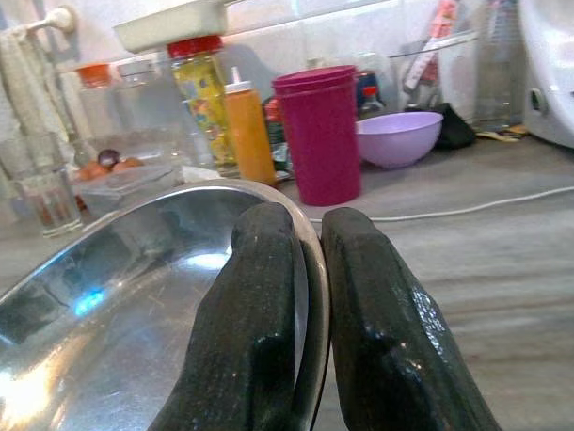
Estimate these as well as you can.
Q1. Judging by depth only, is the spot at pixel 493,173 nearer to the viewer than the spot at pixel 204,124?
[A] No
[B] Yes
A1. B

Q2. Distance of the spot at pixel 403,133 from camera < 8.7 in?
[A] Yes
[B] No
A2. B

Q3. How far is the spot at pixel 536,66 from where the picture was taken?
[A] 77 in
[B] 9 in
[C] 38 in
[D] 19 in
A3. D

